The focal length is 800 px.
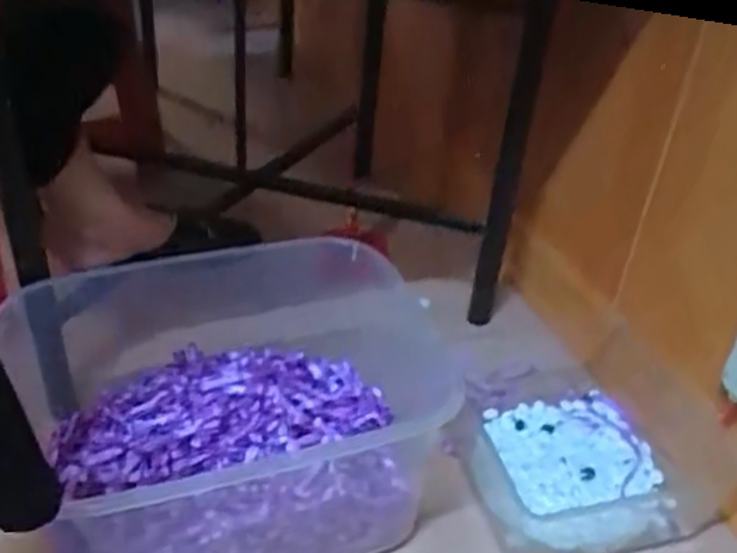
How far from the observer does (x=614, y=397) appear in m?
1.166

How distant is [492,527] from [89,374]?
0.688 metres

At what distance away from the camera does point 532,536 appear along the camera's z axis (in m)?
0.958

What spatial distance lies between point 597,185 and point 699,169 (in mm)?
168

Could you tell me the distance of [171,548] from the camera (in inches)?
33.54

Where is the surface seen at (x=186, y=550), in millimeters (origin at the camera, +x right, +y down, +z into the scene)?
(-194, 292, 849)

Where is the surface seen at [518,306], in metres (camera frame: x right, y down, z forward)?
(0.246, 0.049, 1.305)

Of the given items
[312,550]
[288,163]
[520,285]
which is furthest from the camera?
[288,163]

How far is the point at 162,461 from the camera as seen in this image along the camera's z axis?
89.5cm

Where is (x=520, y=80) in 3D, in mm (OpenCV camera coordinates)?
(198, -255, 1037)

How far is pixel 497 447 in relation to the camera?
111.9 centimetres

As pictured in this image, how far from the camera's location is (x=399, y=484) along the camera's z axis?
0.992 m

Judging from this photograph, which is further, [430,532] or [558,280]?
[558,280]

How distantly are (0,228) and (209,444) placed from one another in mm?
501

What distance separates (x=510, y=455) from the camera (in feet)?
3.636

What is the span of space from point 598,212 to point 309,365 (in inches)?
18.69

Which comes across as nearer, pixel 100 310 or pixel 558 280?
pixel 100 310

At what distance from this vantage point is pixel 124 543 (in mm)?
849

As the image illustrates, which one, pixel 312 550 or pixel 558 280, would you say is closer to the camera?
pixel 312 550

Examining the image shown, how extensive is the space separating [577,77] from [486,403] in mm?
477

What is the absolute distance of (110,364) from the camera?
126.5cm

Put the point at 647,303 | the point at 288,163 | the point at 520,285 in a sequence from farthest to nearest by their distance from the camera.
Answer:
the point at 288,163
the point at 520,285
the point at 647,303

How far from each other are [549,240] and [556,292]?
0.282 feet
